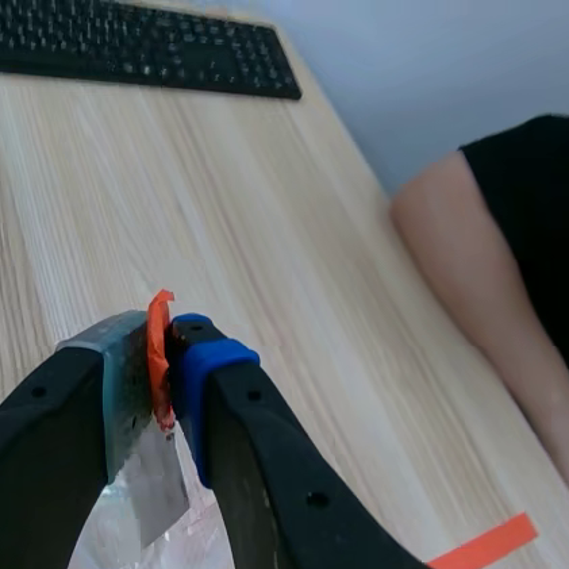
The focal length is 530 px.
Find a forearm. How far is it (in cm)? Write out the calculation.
Pixel: (508, 316)
Opposite edges: (421, 175), (557, 447)
Size in the image = sqrt((557 - 421)^2 + (447 - 175)^2) = 304 px
Actual size: about 28.8 cm
Distance from the camera = focal length * actual size / size in the image = 530 * 28.8 / 304 = 50.2 cm
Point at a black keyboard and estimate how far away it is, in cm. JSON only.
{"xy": [89, 47], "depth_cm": 52.5}
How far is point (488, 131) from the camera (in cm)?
72.1
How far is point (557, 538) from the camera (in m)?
0.430
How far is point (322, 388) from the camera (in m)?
0.426
